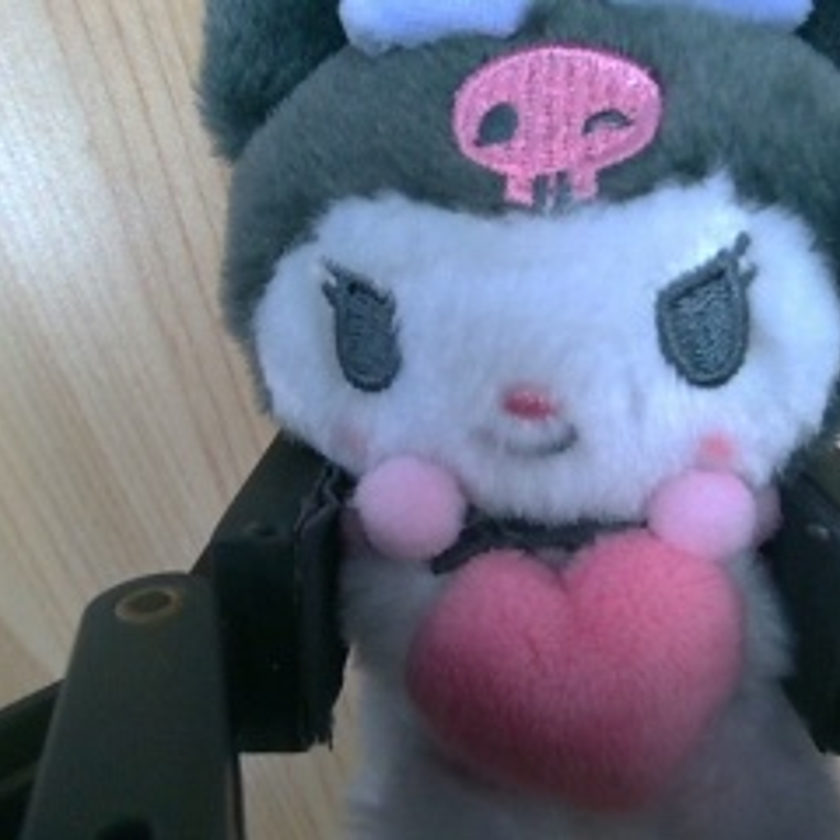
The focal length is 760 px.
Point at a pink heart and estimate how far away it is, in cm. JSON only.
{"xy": [575, 659], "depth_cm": 6.4}
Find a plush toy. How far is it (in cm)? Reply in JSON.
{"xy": [565, 271], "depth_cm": 6.5}
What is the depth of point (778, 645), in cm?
7.7
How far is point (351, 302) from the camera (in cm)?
7.1
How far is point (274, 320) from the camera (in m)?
0.075
